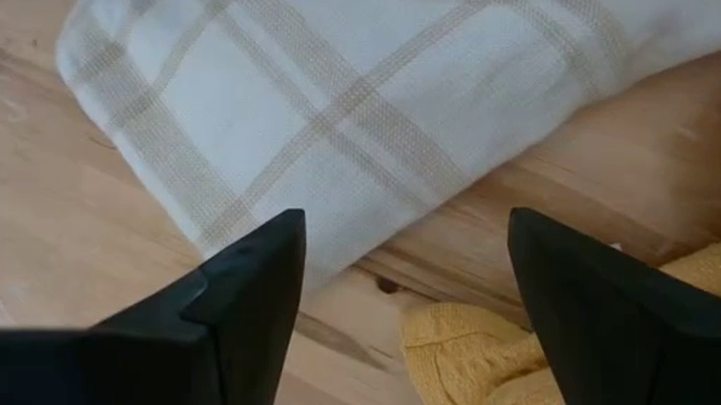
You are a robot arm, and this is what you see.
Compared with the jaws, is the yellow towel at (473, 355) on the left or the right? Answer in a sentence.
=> In this image, the yellow towel at (473, 355) sits on the gripper's right.
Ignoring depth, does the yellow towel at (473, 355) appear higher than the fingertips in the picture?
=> No.
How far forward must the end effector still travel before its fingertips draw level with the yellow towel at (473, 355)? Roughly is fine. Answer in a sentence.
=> The gripper's remaining advance to be level with the yellow towel at (473, 355) is 1 in.
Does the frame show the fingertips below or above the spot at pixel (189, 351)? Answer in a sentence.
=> In the frame, the fingertips are above the spot at pixel (189, 351).
